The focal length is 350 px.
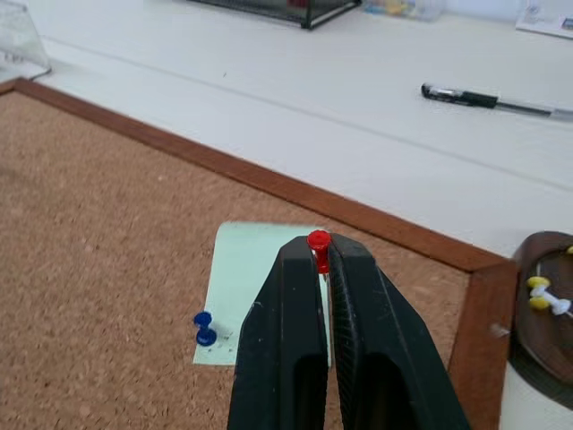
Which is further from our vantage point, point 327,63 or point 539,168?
point 327,63

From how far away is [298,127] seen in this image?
271 millimetres

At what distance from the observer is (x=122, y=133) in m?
0.237

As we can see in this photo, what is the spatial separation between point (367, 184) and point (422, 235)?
0.061m

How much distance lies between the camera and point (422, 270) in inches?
6.26

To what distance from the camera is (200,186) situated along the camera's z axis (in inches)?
7.83

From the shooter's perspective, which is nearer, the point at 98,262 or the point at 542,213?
the point at 98,262

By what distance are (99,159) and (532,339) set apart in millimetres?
240

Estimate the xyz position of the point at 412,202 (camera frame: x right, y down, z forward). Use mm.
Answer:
(78, -8, 211)

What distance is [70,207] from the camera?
0.601 ft

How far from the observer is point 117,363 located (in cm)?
12.5

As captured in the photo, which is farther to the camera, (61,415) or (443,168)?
(443,168)

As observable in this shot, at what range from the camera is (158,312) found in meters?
0.140

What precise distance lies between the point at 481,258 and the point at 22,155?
0.881 ft

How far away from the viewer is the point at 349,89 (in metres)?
0.322

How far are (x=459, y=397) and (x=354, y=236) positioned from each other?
0.080 m

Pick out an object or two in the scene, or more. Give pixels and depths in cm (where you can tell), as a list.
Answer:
- tray (549, 337): 13.6 cm
- red pushpin (318, 243): 9.3 cm
- blue pushpin (205, 329): 13.4 cm
- green note (260, 278)

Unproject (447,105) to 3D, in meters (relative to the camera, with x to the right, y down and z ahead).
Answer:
(0.145, -0.098, 0.305)
